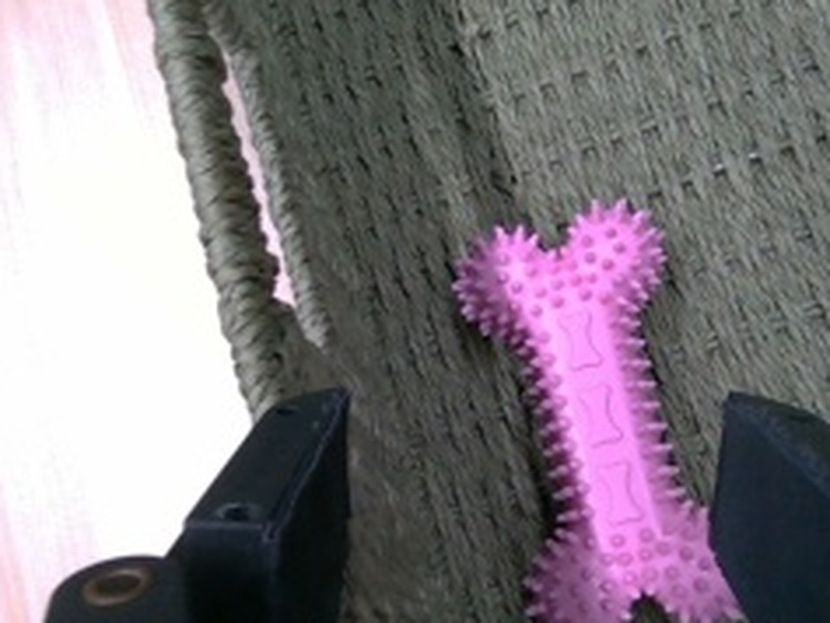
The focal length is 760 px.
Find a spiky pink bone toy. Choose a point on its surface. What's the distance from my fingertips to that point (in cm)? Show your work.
Where the fingertips would meet: pixel (517, 432), depth: about 11.2 cm
Spiky pink bone toy: pixel (558, 299), depth: about 20.4 cm
Ahead = object depth - fingertip depth = 20.4 - 11.2 = 9.2 cm
Right of the fingertips: about 1.8 cm
Down from the fingertips: about -3.0 cm
Straight-line distance = sqrt(ahead^2 + right^2 + down^2) = sqrt(9.2^2 + 1.8^2 + (-3.0)^2) = 9.8 cm
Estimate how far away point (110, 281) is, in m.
0.262
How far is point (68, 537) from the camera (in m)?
0.251
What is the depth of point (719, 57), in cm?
23.8
